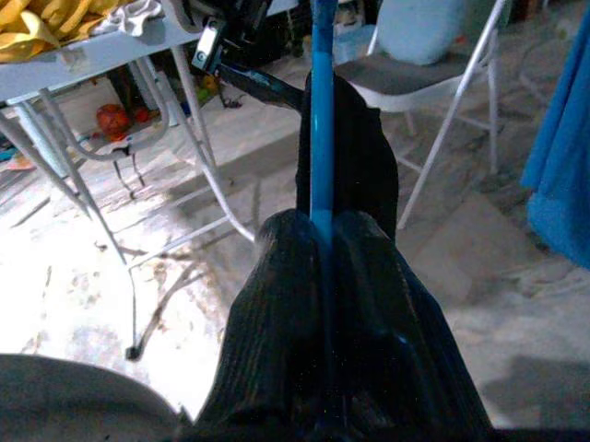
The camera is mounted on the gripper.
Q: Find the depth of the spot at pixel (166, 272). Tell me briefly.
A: About 118.6 cm from the camera.
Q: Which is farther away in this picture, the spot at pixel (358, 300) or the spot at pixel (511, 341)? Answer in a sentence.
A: I'd go with the spot at pixel (511, 341).
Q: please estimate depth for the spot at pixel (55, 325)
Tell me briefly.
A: Roughly 112.6 cm from the viewpoint.
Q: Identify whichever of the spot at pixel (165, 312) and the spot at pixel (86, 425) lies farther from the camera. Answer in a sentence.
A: The spot at pixel (165, 312) is further away.
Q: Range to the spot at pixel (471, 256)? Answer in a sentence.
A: It's roughly 97.8 cm from the lens.
